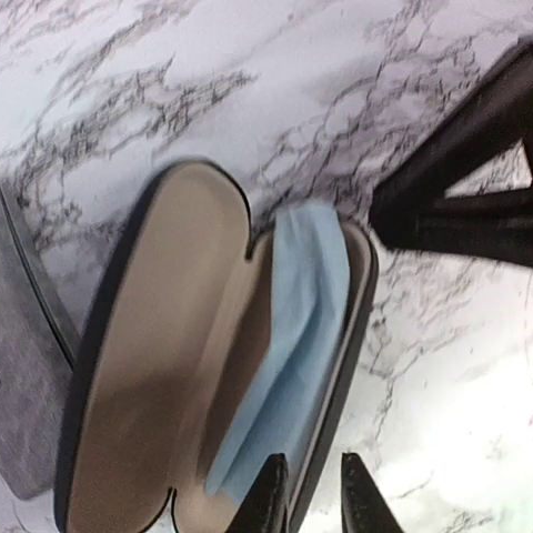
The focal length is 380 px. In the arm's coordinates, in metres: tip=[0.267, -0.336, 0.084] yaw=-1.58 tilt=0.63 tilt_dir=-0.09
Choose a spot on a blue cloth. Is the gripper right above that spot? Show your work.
Blue cloth: at (278, 410)
Where the gripper would land: (310, 446)
Gap right in the image ≈ -0.011 m
Gap up in the image ≈ 0.013 m
Image right, in the arm's axes = (cos(yaw), sin(yaw)) = (cos(-1.58), sin(-1.58)) = (-0.009, -1.000)
Image up, in the arm's axes = (-sin(yaw), cos(yaw)) = (1.000, -0.009)
Move = gap right × image right + gap up × image up = -0.011 × (-0.009, -1.000) + 0.013 × (1.000, -0.009) = (0.013, 0.011) m
Goal = tip + move = (0.267, -0.336) + (0.013, 0.011) = (0.280, -0.325) m
Distance to move = √(0.013² + 0.011²) = 0.017 m
Lined up (within 0.02 m)? 0.017 < 0.02, so yes
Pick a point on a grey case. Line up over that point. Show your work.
Grey case: at (11, 333)
Where the gripper would land: (310, 446)
Gap right in the image ≈ -0.127 m
Gap up in the image ≈ 0.036 m
Image right, in the arm's axes = (cos(yaw), sin(yaw)) = (cos(-1.58), sin(-1.58)) = (-0.009, -1.000)
Image up, in the arm's axes = (-sin(yaw), cos(yaw)) = (1.000, -0.009)
Move = gap right × image right + gap up × image up = -0.127 × (-0.009, -1.000) + 0.036 × (1.000, -0.009) = (0.037, 0.127) m
Goal = tip + move = (0.267, -0.336) + (0.037, 0.127) = (0.304, -0.209) m
Distance to move = √(0.037² + 0.127²) = 0.132 m
Lined up to begin with (within 0.02 m)? 0.132 ≥ 0.02, so no
